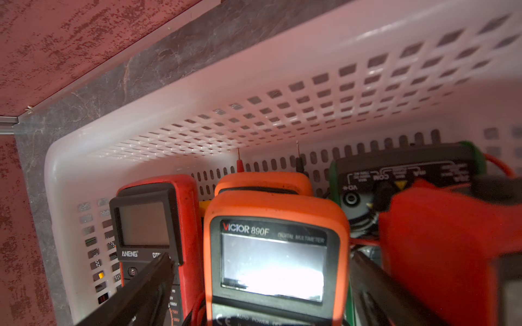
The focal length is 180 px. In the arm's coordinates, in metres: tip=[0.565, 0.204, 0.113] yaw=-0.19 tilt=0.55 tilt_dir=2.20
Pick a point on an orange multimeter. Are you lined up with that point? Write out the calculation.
Orange multimeter: pixel (276, 253)
Going straight down, the gripper lands at: (258, 264)
Offset right in the picture ≈ 0.009 m
Offset up in the picture ≈ 0.008 m
Picture right, in the arm's axes = (cos(yaw), sin(yaw)) = (cos(-0.19), sin(-0.19)) = (0.982, -0.189)
Picture up, in the arm's axes = (-sin(yaw), cos(yaw)) = (0.189, 0.982)
Move = offset right × picture right + offset up × picture up = 0.009 × (0.982, -0.189) + 0.008 × (0.189, 0.982) = (0.010, 0.006) m
Goal = tip + move = (0.565, 0.204) + (0.010, 0.006) = (0.575, 0.210) m
Length of the move = √(0.010² + 0.006²) = 0.012 m
Lined up (within 0.02 m)? 0.012 < 0.02, so yes
